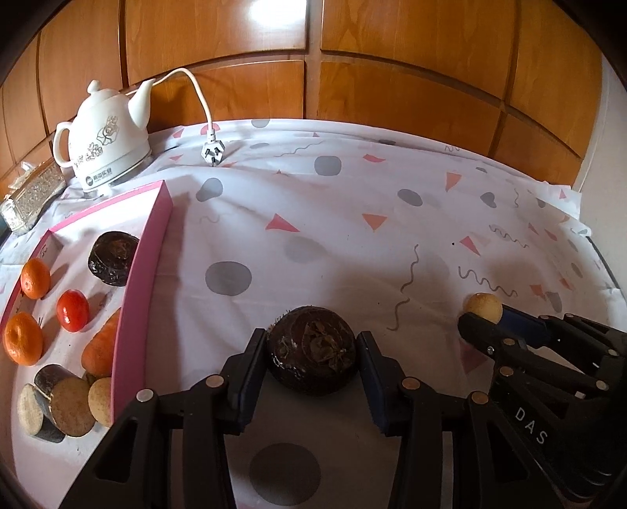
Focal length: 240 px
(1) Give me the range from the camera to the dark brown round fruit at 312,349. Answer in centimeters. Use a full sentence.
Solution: From where the picture was taken, the dark brown round fruit at 312,349 is about 10.1 cm away.
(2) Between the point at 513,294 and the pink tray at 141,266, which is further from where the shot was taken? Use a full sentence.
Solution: Of the pink tray at 141,266 and the point at 513,294, the one with the larger depth is the point at 513,294.
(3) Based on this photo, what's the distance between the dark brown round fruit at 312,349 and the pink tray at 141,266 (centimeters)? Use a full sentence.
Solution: From the dark brown round fruit at 312,349 to the pink tray at 141,266 it is 11.4 cm.
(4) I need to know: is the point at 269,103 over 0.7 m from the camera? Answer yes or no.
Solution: No
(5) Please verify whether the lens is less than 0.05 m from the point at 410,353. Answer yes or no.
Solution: No
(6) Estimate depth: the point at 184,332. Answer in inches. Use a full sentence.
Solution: The point at 184,332 has a depth from the camera of 4.7 in.
